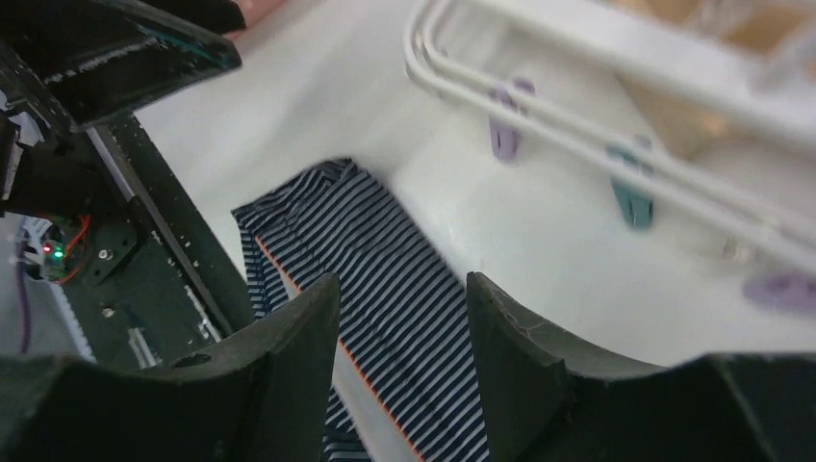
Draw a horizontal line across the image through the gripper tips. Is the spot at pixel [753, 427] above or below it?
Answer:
below
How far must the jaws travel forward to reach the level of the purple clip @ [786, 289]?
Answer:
35 millimetres
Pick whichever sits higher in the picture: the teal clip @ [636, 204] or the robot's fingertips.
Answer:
the teal clip @ [636, 204]
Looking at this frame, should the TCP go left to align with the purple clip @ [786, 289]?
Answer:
no
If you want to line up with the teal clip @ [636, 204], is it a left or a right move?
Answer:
right
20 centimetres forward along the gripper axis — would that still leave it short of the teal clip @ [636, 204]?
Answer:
no
